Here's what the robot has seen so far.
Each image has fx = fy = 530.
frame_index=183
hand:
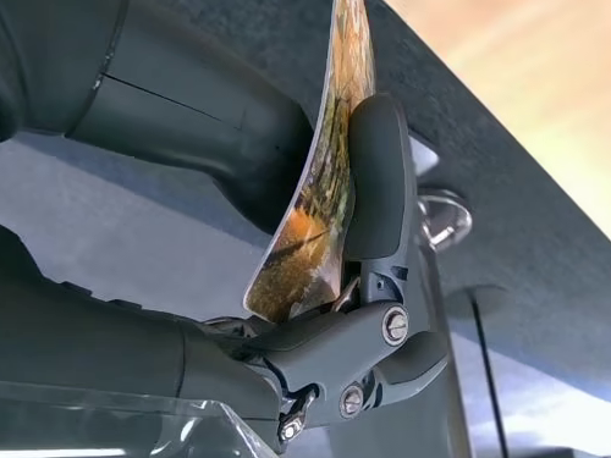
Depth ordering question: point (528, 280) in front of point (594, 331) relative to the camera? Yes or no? Yes.
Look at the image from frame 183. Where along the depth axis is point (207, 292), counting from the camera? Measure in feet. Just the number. 6.7
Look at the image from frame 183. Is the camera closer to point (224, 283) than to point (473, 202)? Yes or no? No.
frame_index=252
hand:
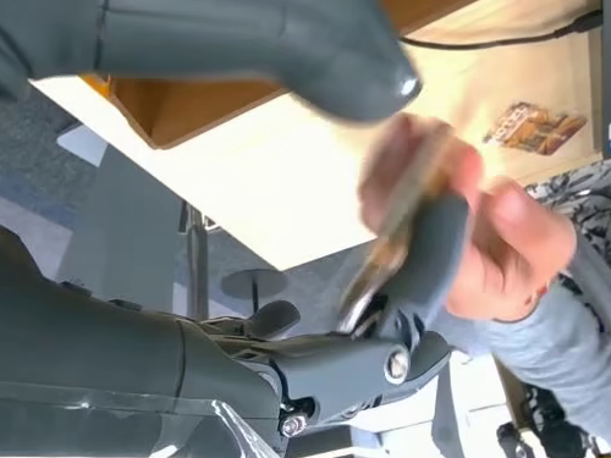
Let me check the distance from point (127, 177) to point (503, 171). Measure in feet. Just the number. 3.4
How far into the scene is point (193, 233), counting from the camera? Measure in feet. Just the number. 5.6
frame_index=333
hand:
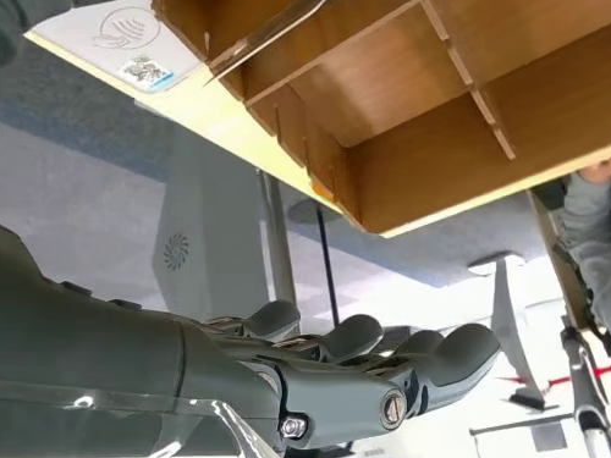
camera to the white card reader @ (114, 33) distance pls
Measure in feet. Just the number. 0.9
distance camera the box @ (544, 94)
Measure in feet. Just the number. 0.9
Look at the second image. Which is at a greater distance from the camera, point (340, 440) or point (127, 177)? point (340, 440)
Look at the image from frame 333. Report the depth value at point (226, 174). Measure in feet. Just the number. 4.6
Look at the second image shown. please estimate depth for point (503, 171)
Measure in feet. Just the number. 1.7
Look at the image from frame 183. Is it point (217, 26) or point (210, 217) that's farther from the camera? point (210, 217)
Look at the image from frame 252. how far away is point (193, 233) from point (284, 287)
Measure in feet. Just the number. 3.0
